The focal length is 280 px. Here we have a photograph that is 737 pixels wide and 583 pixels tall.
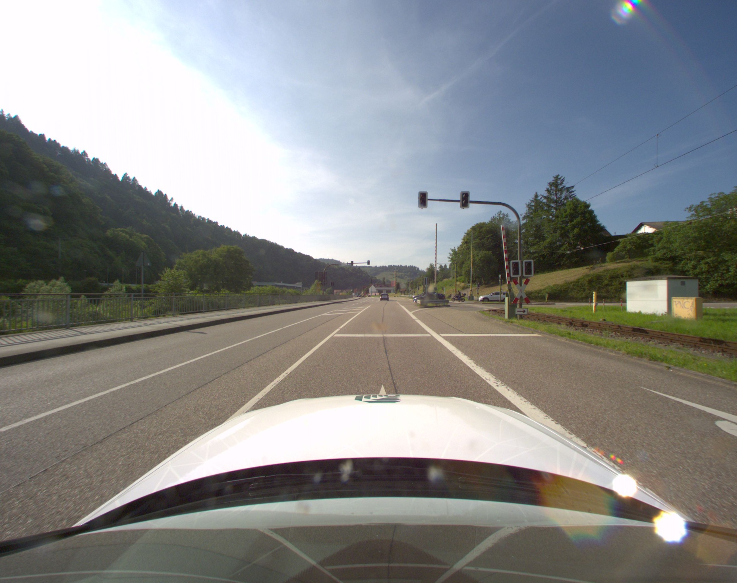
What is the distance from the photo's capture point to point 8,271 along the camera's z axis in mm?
66908

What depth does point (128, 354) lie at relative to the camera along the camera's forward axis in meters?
6.89

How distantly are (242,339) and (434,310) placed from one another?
15.7 meters

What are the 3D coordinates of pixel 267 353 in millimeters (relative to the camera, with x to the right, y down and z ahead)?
(-2658, 1574, 6915)

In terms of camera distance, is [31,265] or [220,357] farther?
[31,265]

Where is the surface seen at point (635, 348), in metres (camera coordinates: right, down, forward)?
(6.21, 1.36, 6.53)

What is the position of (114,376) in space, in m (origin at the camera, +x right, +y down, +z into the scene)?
(-4.76, 1.57, 5.06)

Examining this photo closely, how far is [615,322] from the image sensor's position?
13766mm

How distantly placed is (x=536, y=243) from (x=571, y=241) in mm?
7115

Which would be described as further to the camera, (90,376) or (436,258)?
(436,258)

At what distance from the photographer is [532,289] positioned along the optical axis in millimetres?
45392

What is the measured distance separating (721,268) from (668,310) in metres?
35.1

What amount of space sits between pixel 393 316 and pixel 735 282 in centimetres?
4956

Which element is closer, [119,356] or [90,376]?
[90,376]

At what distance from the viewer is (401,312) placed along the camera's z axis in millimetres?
20284

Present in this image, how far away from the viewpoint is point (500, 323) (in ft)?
42.2

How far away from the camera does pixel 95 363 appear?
19.8 ft

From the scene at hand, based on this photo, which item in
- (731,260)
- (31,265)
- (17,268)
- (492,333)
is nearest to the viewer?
(492,333)

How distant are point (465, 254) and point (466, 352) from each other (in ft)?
232

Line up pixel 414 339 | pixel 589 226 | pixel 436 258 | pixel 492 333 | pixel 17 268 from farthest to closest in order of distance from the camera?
pixel 17 268 > pixel 589 226 > pixel 436 258 > pixel 492 333 > pixel 414 339

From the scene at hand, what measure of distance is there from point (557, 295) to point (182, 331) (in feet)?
158

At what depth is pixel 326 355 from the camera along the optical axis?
260 inches

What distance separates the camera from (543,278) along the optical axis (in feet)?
170
